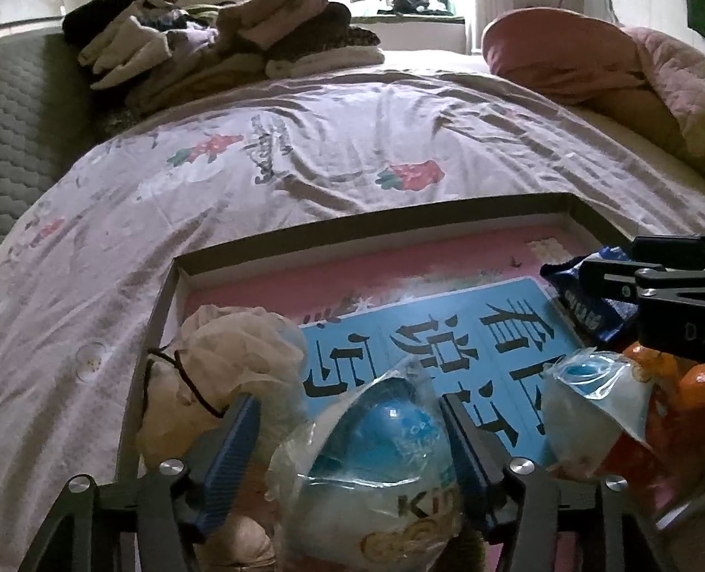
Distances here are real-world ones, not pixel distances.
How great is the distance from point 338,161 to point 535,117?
1.151ft

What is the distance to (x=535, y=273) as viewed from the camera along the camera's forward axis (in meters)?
0.202

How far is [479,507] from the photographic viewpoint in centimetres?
6.2

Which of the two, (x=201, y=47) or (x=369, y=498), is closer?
(x=369, y=498)

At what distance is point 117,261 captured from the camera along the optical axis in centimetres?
25.5

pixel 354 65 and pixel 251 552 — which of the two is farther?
pixel 354 65

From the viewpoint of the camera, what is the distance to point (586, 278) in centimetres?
14.5

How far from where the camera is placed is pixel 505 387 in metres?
0.145

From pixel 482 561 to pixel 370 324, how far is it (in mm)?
131

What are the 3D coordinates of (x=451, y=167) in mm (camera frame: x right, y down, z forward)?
(101, -123, 324)

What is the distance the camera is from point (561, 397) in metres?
0.106

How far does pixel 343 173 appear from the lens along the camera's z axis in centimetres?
32.4

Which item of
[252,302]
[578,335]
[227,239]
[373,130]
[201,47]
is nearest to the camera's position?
[578,335]

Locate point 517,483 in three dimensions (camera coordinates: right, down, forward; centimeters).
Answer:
(3.9, 4.5, 6.2)

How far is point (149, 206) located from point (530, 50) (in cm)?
78.8

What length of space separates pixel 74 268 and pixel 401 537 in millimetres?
364

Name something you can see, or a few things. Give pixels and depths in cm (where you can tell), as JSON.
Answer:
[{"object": "shallow dark-rimmed box", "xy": [356, 233], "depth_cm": 22.1}, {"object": "black tie", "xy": [190, 380]}, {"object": "walnut", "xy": [240, 545], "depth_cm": 8.0}, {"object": "plastic-wrapped egg-shaped toy", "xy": [372, 506], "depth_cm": 6.0}]

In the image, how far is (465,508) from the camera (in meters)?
0.067
